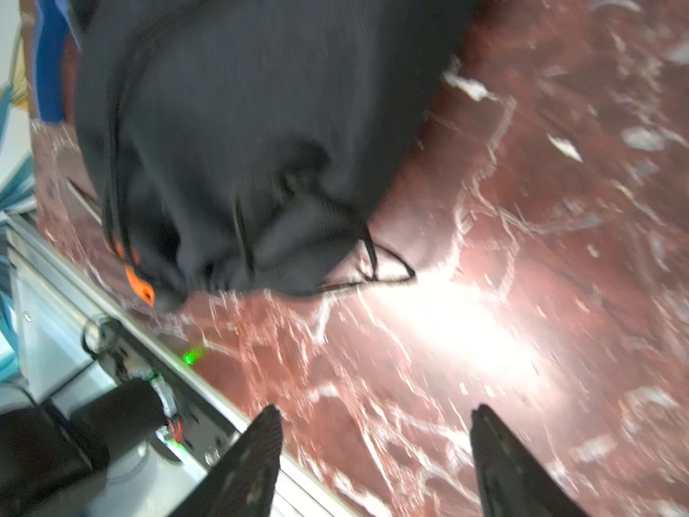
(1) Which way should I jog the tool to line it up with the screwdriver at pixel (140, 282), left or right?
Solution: left
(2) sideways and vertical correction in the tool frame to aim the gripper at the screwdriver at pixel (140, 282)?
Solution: 0.199 m to the left / 0.041 m down
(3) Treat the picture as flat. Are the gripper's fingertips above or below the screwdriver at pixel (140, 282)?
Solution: below
